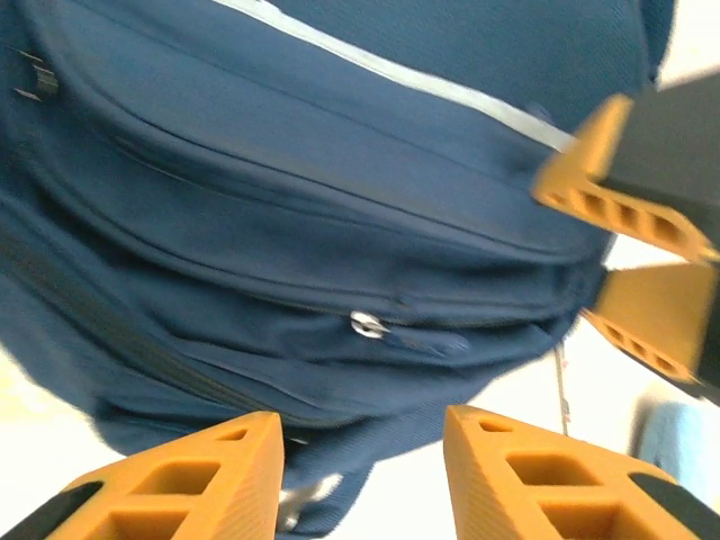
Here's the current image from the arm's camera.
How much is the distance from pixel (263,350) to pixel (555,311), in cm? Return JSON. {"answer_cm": 12.7}
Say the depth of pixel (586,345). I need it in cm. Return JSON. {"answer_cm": 30.3}
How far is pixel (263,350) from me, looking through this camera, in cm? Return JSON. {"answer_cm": 15.0}
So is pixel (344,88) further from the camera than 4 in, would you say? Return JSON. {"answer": true}
